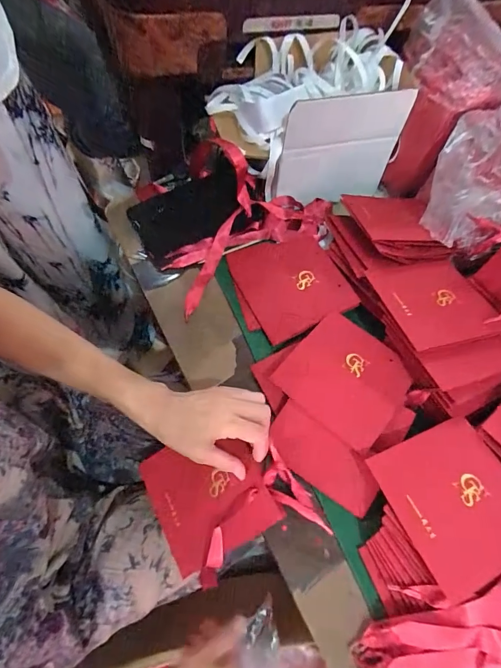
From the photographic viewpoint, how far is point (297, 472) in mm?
401

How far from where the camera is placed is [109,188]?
3.360ft

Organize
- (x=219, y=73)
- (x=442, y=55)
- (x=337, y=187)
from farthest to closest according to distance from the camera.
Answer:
(x=337, y=187) → (x=219, y=73) → (x=442, y=55)

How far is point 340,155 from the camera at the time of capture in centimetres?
54.9

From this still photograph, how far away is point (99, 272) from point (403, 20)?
2.072ft

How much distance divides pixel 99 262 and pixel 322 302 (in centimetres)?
43.9

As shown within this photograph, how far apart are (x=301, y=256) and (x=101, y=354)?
0.317 meters

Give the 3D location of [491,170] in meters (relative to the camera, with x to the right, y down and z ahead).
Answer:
(0.301, -0.202, 0.438)

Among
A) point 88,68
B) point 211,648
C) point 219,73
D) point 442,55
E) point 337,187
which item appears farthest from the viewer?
point 88,68

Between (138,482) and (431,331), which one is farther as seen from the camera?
(138,482)

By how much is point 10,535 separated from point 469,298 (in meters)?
0.567

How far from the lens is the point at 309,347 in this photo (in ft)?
1.484

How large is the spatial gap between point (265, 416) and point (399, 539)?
0.584 ft

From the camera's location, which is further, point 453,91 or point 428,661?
point 453,91

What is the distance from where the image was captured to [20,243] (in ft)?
1.807

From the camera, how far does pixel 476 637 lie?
288mm

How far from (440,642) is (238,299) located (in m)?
0.434

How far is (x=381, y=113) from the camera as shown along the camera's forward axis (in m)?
0.481

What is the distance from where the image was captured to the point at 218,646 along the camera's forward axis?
34.9 cm

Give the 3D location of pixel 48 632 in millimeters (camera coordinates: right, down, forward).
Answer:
(-212, 315, 374)

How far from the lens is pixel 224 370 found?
47.6 centimetres

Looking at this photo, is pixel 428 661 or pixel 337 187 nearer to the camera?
pixel 428 661

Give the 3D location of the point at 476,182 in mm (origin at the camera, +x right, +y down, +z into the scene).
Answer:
(291, -192, 450)
